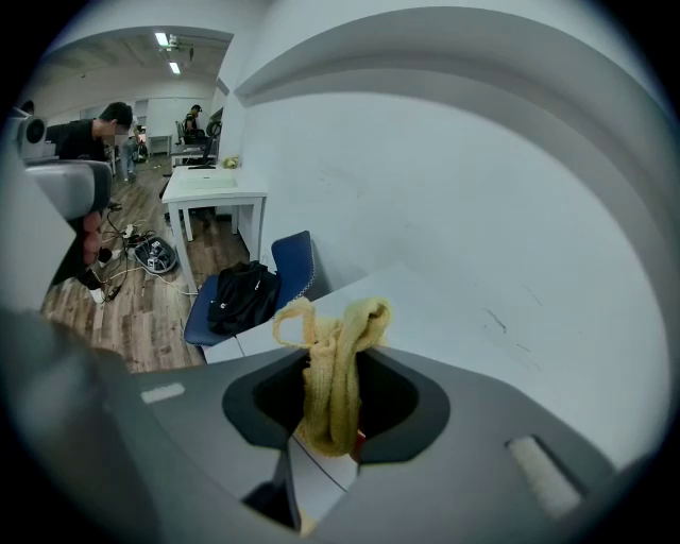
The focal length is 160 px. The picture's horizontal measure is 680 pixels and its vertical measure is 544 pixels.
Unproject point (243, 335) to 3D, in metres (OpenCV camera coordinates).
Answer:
(-0.077, 0.057, 0.113)

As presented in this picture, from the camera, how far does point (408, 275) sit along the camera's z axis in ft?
0.855

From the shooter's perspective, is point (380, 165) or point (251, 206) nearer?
point (380, 165)

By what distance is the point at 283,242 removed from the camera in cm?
68.0

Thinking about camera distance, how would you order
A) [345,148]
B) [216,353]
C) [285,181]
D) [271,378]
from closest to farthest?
[271,378] → [216,353] → [345,148] → [285,181]

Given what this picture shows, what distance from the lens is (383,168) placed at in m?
0.390

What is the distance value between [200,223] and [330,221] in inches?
77.48

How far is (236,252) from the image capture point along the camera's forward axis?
1.439 m

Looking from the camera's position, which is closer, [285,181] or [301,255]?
[301,255]

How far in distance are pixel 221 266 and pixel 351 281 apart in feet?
4.311

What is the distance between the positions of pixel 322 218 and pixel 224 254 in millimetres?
1308

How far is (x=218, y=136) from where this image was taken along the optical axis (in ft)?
3.764

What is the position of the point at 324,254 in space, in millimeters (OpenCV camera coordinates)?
(-57, -44, 627)

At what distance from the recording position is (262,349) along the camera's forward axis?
0.358 ft

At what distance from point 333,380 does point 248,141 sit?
1.720 meters

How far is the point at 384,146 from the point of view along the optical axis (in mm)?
371

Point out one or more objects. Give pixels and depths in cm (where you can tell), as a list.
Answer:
- cloth (333, 334)
- white desk (213, 192): 70.3 cm

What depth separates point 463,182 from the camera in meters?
0.268
